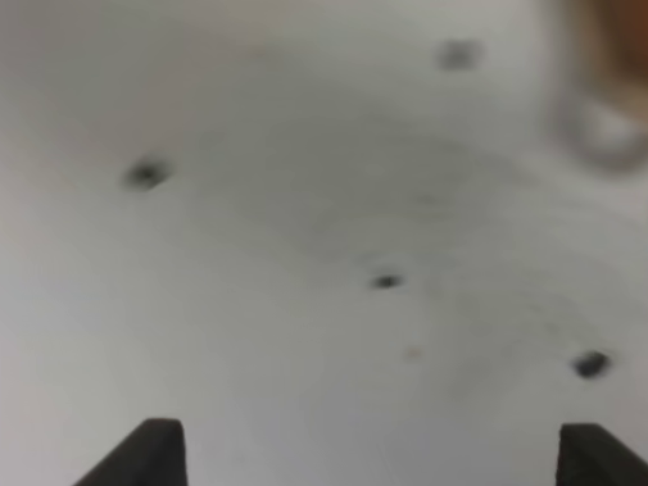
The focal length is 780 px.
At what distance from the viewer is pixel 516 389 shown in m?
0.224

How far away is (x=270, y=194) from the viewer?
0.772 ft

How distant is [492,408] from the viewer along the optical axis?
22.7cm

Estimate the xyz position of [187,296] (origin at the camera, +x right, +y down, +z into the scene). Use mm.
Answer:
(-43, 17, 250)

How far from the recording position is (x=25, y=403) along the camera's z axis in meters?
0.276

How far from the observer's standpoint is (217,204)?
24.2 centimetres

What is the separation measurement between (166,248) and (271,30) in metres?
0.076

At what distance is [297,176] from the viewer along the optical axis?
0.232 metres

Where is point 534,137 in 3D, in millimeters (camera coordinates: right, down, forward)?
(57, -28, 210)

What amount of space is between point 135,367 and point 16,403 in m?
0.050

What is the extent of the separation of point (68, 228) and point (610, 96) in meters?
0.173

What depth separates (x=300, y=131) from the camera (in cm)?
22.9

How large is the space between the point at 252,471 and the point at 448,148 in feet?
0.397

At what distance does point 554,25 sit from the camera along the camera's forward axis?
0.202m

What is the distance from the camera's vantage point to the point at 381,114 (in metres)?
0.221

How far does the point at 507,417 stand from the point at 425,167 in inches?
3.02

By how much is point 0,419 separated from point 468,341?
0.553ft

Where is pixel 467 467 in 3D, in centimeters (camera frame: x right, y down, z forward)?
(4.3, 6.7, 23.1)
